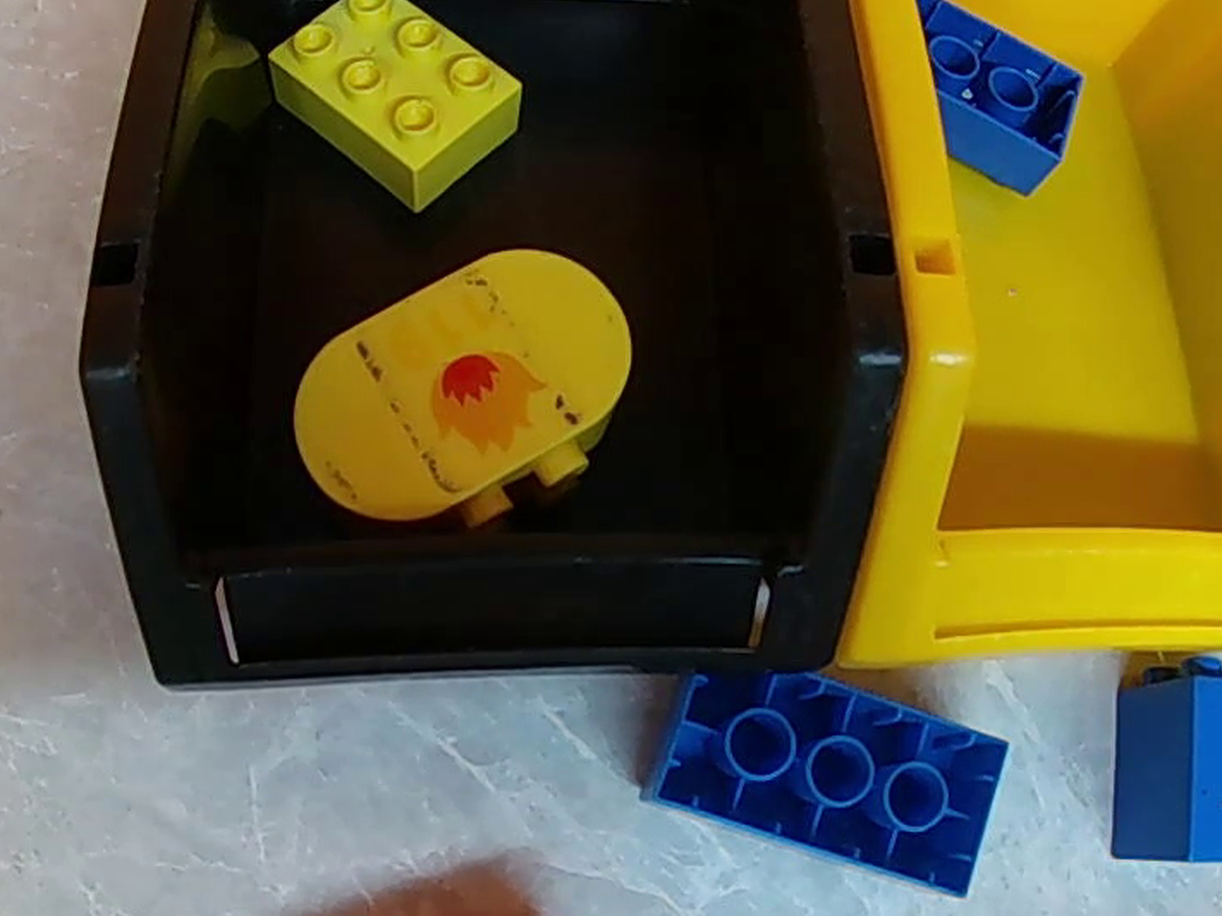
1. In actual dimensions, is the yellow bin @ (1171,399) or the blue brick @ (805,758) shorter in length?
The blue brick
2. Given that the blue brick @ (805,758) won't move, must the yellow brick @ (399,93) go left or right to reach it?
Right
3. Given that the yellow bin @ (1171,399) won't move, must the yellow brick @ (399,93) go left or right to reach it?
Right
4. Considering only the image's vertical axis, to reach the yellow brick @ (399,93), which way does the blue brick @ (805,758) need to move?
Up
